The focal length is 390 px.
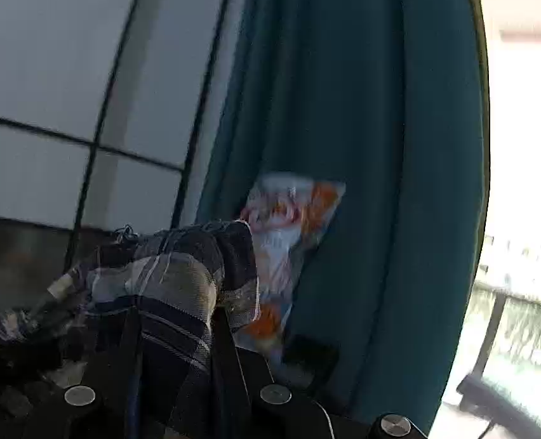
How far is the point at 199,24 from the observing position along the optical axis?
641mm

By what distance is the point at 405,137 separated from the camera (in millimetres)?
494

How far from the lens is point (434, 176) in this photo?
45.8 centimetres

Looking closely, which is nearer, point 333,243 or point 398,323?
point 398,323

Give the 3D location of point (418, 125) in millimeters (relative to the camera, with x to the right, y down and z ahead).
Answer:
(195, -117, 471)

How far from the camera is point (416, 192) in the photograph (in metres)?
0.480

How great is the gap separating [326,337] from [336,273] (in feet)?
0.362

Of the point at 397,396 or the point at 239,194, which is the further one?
the point at 239,194

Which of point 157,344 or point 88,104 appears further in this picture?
point 88,104

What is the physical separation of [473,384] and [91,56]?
66.9 cm

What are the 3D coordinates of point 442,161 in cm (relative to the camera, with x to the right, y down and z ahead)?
(21.6, -6.9, 44.9)

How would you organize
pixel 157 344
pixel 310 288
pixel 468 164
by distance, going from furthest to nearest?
pixel 310 288, pixel 468 164, pixel 157 344

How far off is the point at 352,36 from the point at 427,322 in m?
0.464

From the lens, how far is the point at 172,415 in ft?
0.297

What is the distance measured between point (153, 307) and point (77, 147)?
473 mm

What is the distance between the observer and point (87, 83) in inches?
19.26

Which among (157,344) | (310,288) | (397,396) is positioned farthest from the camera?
(310,288)

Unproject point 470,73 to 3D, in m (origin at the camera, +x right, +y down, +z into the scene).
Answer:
(0.253, -0.170, 0.409)

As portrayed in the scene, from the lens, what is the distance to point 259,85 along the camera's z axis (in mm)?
705

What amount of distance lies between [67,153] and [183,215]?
0.792 feet

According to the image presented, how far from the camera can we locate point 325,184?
677 mm

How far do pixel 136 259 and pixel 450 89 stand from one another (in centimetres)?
44.7

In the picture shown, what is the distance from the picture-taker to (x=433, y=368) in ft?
1.485
